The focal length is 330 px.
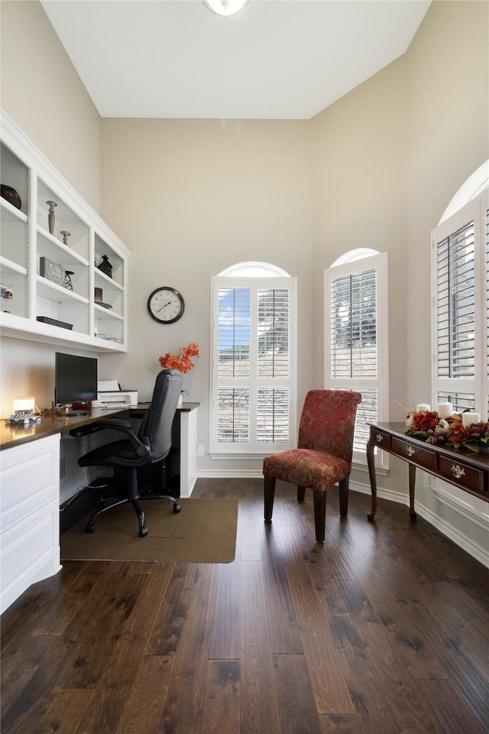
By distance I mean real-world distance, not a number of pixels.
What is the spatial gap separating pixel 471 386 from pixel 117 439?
325 cm

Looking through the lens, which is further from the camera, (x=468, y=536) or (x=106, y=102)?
(x=106, y=102)

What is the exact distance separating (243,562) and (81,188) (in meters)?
3.59

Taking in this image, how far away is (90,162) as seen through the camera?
350 centimetres

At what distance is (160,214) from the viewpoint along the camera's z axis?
3736mm

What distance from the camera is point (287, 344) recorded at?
371cm

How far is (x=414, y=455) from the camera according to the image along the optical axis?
6.70 feet

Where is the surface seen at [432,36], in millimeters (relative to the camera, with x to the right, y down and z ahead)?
(1453, -2555, 2574)

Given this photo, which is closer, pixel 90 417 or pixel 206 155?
pixel 90 417

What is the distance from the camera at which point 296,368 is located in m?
3.68

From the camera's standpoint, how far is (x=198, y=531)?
7.89 ft

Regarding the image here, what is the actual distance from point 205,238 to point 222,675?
3602 millimetres

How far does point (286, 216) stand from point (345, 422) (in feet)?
7.84

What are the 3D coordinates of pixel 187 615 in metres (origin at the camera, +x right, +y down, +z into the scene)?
(-0.27, 1.16, 1.56)

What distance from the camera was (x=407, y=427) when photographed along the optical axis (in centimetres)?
220

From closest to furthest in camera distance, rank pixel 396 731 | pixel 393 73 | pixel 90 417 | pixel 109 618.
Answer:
pixel 396 731 → pixel 109 618 → pixel 90 417 → pixel 393 73

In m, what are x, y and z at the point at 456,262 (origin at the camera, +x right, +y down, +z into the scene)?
(1.46, -0.72, 2.30)

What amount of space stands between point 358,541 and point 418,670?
999 mm

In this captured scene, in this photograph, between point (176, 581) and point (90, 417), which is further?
point (90, 417)

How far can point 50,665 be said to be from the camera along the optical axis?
4.24ft

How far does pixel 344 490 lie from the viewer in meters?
2.64

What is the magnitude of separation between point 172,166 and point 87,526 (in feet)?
12.0

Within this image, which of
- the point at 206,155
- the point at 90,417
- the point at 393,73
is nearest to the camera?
the point at 90,417
